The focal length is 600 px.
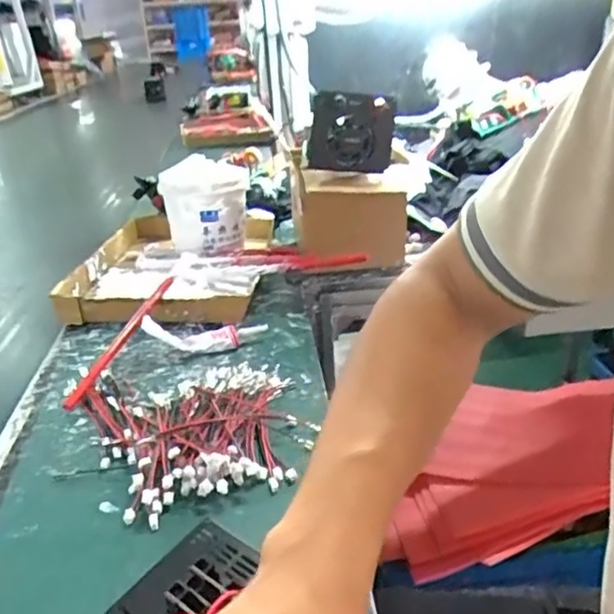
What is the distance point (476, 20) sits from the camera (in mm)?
1131

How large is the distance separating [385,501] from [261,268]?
0.487 m

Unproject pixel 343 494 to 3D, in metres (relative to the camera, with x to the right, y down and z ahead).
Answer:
(0.017, 0.087, 0.280)

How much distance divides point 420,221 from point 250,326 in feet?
1.106

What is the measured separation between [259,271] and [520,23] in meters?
0.799

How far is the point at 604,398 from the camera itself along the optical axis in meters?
1.170

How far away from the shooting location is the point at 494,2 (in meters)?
1.127

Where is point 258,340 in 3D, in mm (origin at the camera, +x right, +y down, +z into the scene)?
(-53, 37, 649)

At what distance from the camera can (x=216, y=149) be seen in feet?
5.760

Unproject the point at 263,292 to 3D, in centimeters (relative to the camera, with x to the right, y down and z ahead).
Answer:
(-5.5, -1.8, 75.8)

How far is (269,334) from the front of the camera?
661 millimetres

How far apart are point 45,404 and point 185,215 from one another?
1.208 feet

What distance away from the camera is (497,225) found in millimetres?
350

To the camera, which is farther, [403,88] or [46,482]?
[403,88]

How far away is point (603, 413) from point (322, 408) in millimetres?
840

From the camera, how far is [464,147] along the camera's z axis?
96.9 centimetres

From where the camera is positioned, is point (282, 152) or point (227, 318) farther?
point (282, 152)

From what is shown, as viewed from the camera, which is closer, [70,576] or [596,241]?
[596,241]

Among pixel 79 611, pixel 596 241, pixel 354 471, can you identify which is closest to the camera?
pixel 354 471

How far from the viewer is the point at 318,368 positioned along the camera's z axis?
0.591m

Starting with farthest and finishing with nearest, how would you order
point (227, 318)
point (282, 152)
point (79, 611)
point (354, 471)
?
point (282, 152) > point (227, 318) > point (79, 611) > point (354, 471)

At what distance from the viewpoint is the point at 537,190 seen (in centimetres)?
33.2

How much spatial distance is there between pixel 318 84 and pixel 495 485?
0.808m
